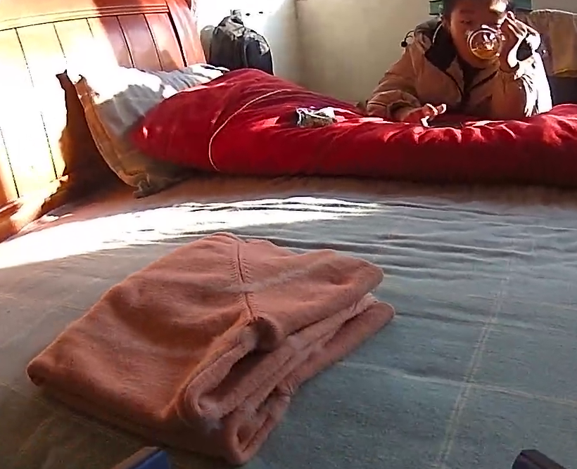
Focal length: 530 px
**Question:** Is the grey-green bedspread at (559, 348) more in the foreground than the person at (468, 60)?
**Answer:** yes

**Question:** Estimate the true distance between the point at (193, 45) and the person at (468, 60).
**Answer:** 918 millimeters

**Question:** How far are the grey-green bedspread at (559, 348) and the point at (46, 58) from each other?
**Answer:** 1223 millimeters

